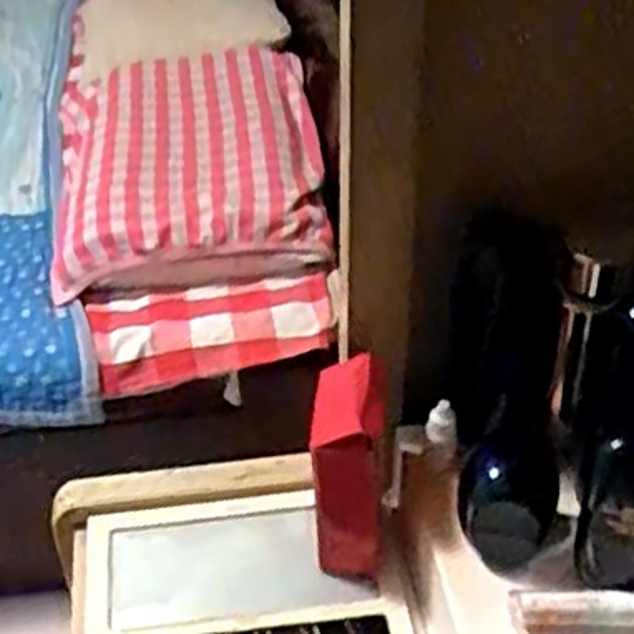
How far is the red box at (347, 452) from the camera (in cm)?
65.2
